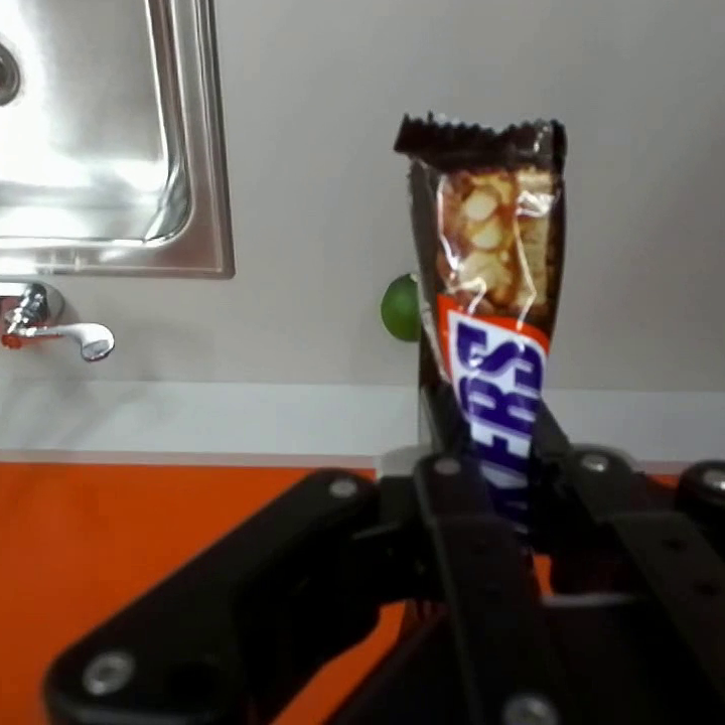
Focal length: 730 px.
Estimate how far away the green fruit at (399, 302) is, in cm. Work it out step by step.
Actual size ≈ 5.6 cm
Opposite edges: (398, 278), (401, 340)
Apparent size = sqrt((401 - 398)^2 + (340 - 278)^2) = 62 px
Distance from the camera = focal length * actual size / apparent size = 730 * 5.6 / 62 = 65.9 cm
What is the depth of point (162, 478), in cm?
67.0
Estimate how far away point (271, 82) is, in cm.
57.5
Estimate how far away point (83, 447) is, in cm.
68.1
